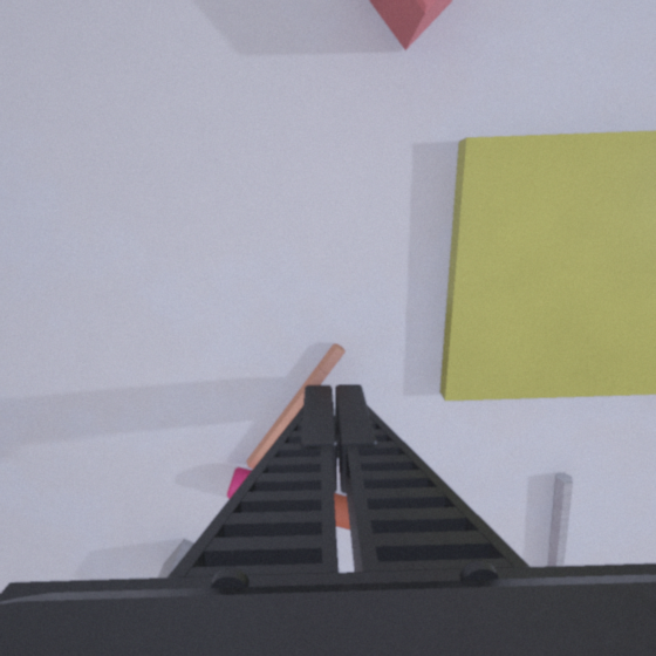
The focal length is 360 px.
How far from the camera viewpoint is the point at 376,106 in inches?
4.04

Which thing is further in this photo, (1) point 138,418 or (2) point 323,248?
(1) point 138,418

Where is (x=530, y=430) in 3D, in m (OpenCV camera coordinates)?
(0.078, 0.039, 0.138)

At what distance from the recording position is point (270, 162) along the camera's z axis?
107 mm

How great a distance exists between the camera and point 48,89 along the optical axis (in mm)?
101

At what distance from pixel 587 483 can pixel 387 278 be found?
0.395ft

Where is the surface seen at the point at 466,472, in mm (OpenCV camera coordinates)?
(56, 58, 144)

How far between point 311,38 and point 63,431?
0.157 metres

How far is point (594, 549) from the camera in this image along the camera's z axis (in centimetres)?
15.8

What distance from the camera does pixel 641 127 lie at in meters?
0.105

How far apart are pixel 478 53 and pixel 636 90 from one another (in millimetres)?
47

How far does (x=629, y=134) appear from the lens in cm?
9.9

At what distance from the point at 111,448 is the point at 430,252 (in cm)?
13.9

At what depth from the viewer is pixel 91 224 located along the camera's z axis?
0.370 feet

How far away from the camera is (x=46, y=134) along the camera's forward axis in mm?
104

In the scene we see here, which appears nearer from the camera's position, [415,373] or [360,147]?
[360,147]

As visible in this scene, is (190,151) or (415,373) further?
(415,373)
